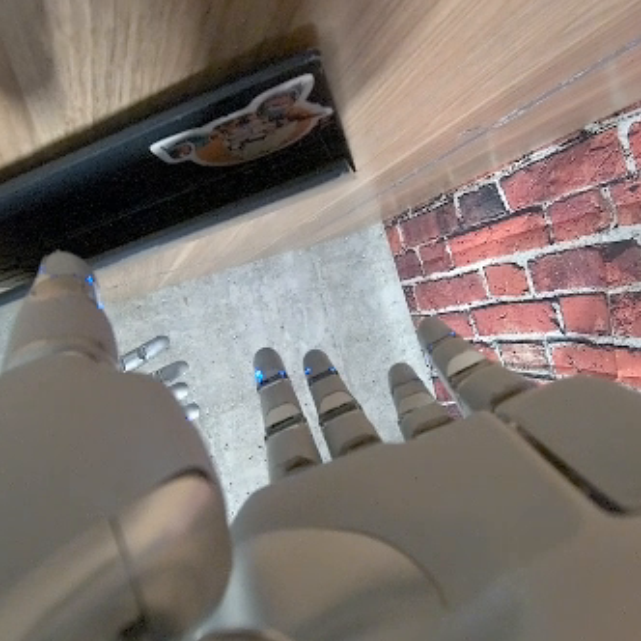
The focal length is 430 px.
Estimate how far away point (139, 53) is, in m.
0.133
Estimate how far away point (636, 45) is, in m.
0.291
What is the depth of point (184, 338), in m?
0.939
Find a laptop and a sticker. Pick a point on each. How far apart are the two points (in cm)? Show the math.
Laptop: at (85, 194), depth ≈ 20.6 cm
Sticker: at (244, 124), depth ≈ 18.4 cm
Gap in the image plane ≈ 8.2 cm
Depth gap = 20.6 − 18.4 = 2.2 cm
Straight-line distance = √(gap in the image plane² + depth gap²) = √(8.2² + 2.2²) = 8.5 cm
